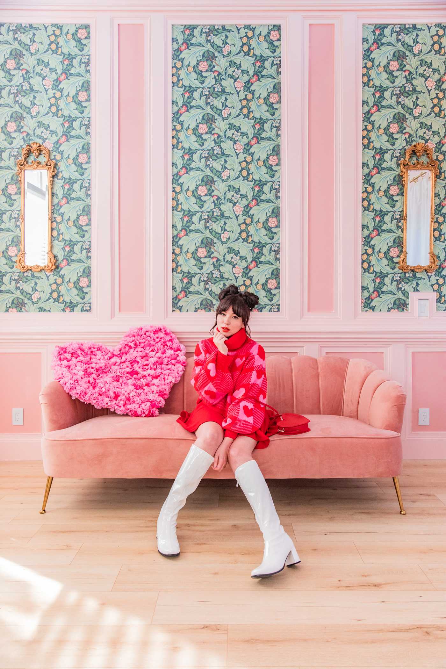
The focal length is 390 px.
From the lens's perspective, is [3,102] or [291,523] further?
[3,102]

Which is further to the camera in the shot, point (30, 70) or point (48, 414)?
point (30, 70)

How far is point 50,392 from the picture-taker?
7.02 ft

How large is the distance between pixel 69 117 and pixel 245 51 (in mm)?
1320

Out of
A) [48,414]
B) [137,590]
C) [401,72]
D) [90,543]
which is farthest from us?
[401,72]

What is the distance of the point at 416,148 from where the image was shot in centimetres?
277

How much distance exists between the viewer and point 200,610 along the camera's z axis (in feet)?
4.46

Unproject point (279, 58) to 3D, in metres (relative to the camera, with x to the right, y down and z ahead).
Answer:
(0.39, -1.92, 2.75)

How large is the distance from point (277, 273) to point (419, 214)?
3.58 ft

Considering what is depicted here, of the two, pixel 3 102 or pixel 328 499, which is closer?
pixel 328 499

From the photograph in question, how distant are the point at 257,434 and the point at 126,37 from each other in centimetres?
282

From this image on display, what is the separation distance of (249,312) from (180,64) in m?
1.93

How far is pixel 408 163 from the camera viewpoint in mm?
2771

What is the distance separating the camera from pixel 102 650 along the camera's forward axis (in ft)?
3.95

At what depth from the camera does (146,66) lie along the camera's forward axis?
276cm

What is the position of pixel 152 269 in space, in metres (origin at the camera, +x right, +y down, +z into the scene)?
(-0.50, -0.47, 2.81)

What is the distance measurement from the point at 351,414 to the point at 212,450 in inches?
41.8

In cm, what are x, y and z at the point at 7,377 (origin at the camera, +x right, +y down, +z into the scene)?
(-156, 31, 284)

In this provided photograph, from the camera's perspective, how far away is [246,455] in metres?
1.78

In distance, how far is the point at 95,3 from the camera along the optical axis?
272 cm

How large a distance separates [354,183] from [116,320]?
194cm

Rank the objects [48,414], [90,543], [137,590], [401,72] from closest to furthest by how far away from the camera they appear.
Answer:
[137,590], [90,543], [48,414], [401,72]

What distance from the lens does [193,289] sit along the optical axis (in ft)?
9.26
